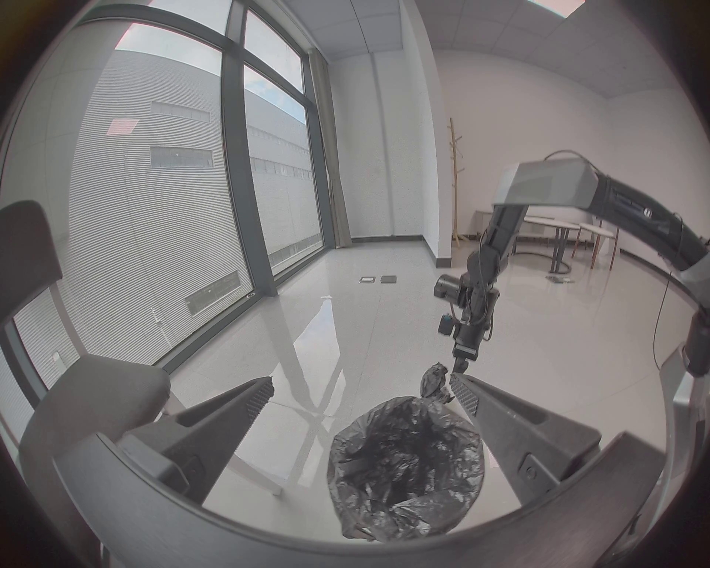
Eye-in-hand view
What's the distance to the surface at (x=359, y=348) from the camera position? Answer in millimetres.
822 mm
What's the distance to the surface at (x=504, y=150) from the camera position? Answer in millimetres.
1792 mm
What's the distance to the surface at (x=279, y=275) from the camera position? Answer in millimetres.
1662 mm
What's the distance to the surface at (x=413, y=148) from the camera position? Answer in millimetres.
2217 mm
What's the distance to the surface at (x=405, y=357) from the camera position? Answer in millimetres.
743 mm
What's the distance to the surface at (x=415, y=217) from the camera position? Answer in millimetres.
2618 mm
